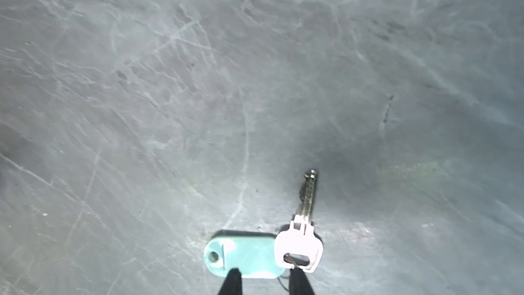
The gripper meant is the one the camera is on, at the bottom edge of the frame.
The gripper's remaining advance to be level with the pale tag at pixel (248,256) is 43 millimetres.
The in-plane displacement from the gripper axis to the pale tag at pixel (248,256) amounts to 11 millimetres to the left and 38 millimetres down.
